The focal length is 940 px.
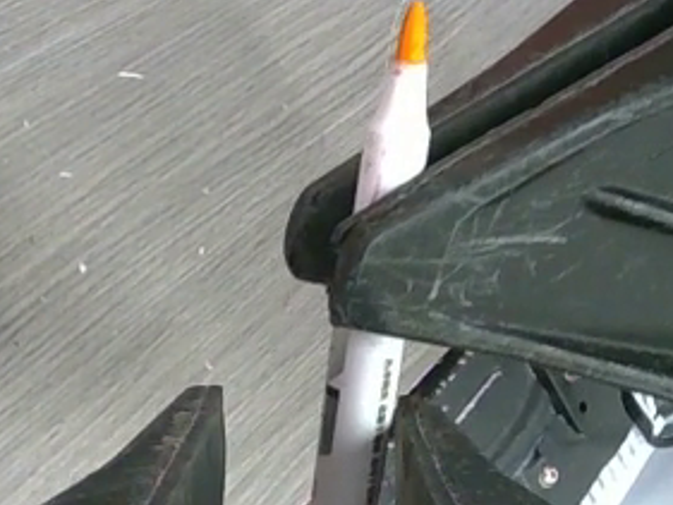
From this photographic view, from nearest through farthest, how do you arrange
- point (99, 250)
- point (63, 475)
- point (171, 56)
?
point (63, 475) → point (99, 250) → point (171, 56)

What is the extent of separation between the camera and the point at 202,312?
356 millimetres

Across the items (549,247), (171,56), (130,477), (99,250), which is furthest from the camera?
(171,56)

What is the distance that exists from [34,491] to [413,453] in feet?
0.730

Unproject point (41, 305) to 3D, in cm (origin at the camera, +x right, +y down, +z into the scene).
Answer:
(-10.0, 1.8, 31.7)

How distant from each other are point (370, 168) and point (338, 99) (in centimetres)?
30.2

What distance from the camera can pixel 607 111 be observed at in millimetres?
118

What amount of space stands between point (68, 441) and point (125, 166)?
102 mm

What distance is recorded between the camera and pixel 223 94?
0.378m

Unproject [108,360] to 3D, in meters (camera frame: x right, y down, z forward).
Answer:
(-0.080, 0.038, 0.329)

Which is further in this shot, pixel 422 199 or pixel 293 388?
pixel 293 388

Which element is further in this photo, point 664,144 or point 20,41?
point 20,41

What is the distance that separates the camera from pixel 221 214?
368 mm

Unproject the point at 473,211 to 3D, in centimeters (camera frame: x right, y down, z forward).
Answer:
(1.7, -0.5, 11.6)

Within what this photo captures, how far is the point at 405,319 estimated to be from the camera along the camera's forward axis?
0.118 meters

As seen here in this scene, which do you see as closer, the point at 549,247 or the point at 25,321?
the point at 549,247

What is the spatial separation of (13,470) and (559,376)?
0.893 ft

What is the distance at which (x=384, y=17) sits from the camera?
1.453 feet

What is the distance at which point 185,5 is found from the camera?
374mm

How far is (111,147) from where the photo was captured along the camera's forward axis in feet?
1.127

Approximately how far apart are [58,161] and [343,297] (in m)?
0.239

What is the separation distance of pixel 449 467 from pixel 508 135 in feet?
0.141

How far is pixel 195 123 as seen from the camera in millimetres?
368
